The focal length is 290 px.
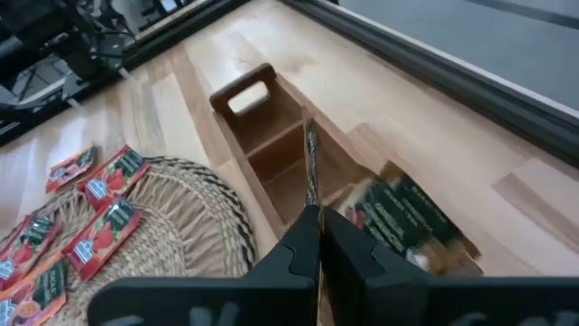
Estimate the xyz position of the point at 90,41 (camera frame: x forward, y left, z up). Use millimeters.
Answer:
(523, 358, 220)

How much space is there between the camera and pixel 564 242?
0.568 ft

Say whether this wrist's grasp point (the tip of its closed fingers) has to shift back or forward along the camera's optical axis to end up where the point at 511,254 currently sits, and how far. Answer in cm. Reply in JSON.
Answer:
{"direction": "forward", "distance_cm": 6.9}

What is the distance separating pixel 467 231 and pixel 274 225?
0.421 feet

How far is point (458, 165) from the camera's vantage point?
22.5cm

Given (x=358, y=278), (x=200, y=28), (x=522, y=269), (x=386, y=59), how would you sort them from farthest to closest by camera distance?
(x=200, y=28) > (x=386, y=59) > (x=522, y=269) > (x=358, y=278)

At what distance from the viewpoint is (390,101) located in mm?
289

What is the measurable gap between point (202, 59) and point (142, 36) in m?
0.204

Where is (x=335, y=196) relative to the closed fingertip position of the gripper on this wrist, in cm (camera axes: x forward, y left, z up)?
(7.7, -1.7, -0.2)

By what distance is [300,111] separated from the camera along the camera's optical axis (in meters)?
0.258

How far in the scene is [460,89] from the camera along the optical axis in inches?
10.07

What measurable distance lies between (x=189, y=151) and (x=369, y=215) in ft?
0.808

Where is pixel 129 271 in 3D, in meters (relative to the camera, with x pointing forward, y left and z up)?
(0.259, 0.143, -0.095)

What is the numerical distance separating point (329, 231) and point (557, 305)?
0.053 meters

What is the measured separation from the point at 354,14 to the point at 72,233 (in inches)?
16.79

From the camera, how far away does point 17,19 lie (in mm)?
439

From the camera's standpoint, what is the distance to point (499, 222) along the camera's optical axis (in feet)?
0.627

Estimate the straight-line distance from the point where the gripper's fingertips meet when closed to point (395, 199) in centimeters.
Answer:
6.5

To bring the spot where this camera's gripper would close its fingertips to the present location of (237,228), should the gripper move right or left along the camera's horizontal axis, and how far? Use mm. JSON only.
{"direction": "left", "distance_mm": 56}

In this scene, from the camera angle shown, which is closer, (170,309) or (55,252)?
(170,309)

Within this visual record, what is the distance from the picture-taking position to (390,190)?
16.0cm

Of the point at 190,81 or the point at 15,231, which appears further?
the point at 190,81

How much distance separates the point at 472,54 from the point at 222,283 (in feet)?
5.903

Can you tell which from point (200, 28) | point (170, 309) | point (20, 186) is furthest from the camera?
point (200, 28)

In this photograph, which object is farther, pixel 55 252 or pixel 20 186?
pixel 20 186

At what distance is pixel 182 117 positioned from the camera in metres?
0.395

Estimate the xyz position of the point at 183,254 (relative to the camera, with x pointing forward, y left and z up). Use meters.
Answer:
(0.251, 0.092, -0.078)
